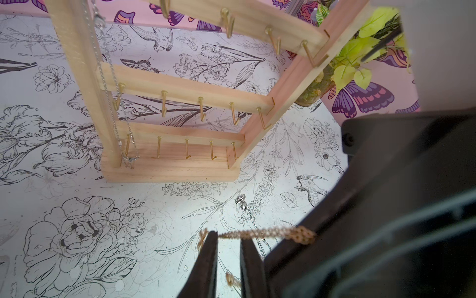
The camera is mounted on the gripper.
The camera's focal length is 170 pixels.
Is the pale wooden stand located at [171, 168] on the left or right of the gripper as seen in the photo?
left
Which direction and how far sideways to align the fingertips with the gold hook located at [268, 30]?
right 33 millimetres
Along the hand's up/down axis, how far is the gold hook located at [268, 30] from the gripper's pointing line?
up 106 millimetres
Along the tool's pointing axis, how far past the tip is the gold hook located at [268, 30]?
106 millimetres
How far is it, along the gripper's heading, from the fingertips to the pale wooden stand located at [171, 168]?
194 millimetres
